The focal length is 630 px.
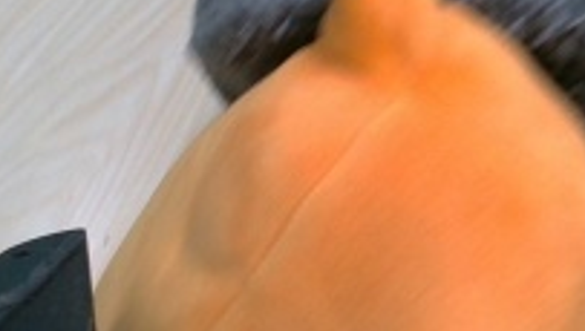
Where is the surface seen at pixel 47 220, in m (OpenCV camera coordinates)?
(-0.093, 0.021, 0.238)

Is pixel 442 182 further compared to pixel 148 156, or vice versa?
pixel 148 156

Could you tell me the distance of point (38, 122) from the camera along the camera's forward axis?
0.279 meters

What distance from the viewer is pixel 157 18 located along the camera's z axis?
1.148ft

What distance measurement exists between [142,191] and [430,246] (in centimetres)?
18.8

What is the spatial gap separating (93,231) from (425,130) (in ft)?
0.563

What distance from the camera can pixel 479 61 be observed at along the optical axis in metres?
0.108

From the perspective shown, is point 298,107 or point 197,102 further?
point 197,102

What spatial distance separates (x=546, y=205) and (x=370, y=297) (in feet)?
0.095

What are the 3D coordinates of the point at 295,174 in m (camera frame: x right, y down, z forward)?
(0.000, 0.001, 0.091)

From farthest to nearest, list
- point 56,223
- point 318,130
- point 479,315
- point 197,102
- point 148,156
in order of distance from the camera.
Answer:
1. point 197,102
2. point 148,156
3. point 56,223
4. point 318,130
5. point 479,315

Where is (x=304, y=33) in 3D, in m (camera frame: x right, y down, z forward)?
(0.002, -0.027, 0.130)

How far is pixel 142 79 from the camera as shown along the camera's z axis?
30.8 cm

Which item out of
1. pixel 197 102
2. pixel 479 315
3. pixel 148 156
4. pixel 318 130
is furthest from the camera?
pixel 197 102

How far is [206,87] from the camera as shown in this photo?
30.7 centimetres

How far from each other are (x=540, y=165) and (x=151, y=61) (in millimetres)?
259

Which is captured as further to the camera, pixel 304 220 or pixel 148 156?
pixel 148 156

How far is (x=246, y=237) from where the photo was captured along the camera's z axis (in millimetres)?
99

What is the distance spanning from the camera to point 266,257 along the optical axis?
0.088 metres

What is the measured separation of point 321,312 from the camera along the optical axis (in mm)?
82

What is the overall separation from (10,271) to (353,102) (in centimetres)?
5.8

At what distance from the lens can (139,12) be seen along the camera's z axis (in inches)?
13.92

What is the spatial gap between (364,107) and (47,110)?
0.219 m
